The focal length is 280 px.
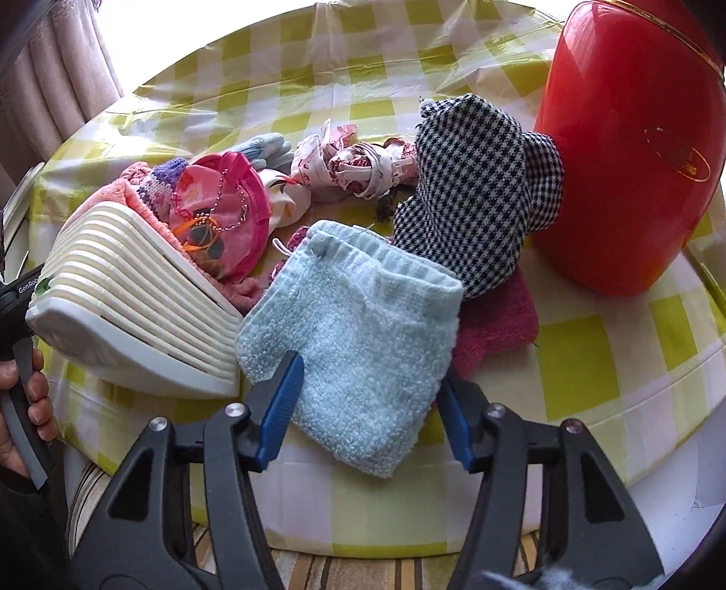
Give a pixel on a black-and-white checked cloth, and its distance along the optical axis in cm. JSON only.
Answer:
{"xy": [476, 190], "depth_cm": 10.5}

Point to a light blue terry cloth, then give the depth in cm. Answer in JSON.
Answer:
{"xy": [358, 340], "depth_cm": 11.2}

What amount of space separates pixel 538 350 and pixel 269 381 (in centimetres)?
13.7

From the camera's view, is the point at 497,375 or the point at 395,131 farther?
the point at 395,131

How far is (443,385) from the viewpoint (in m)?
0.095

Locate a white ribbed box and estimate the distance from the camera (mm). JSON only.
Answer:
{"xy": [131, 308], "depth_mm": 74}

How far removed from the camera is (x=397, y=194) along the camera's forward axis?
0.208 meters

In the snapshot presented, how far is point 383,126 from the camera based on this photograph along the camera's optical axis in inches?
11.08

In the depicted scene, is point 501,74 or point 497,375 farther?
point 501,74

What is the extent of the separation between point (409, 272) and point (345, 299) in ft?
0.126

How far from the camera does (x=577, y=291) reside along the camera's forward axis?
0.145 metres

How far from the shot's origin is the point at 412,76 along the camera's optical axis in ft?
1.082

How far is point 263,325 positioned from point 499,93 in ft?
1.206

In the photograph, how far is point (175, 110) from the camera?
33.4 cm

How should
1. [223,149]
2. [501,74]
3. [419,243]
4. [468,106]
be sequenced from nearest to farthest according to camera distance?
[468,106] → [419,243] → [501,74] → [223,149]

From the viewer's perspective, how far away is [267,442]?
0.071 meters

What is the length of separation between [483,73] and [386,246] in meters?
0.339

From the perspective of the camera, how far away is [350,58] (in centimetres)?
33.9

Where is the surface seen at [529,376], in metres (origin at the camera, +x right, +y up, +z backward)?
(0.087, -0.051, -0.126)

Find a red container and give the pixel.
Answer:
(630, 149)

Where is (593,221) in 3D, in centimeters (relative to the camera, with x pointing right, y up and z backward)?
(11.8, 3.2, -10.9)
